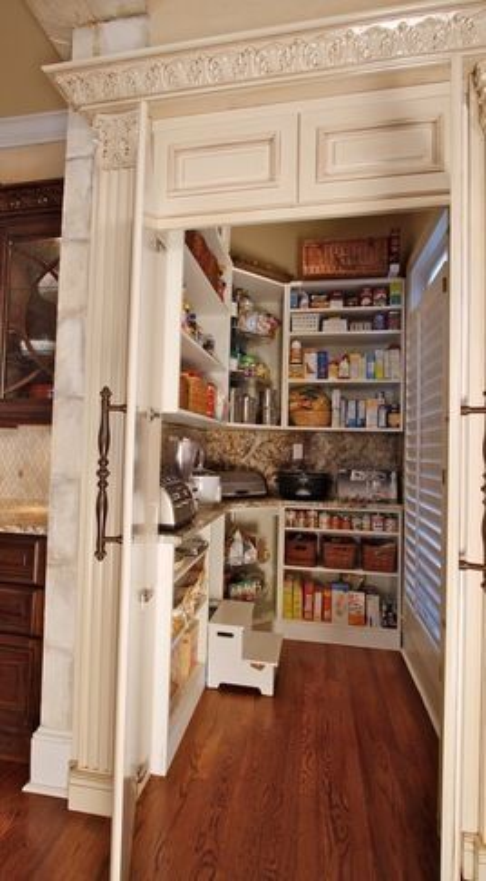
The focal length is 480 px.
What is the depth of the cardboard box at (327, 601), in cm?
304.9
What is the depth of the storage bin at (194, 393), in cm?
217.4
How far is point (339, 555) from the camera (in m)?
3.025
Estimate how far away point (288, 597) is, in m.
3.080
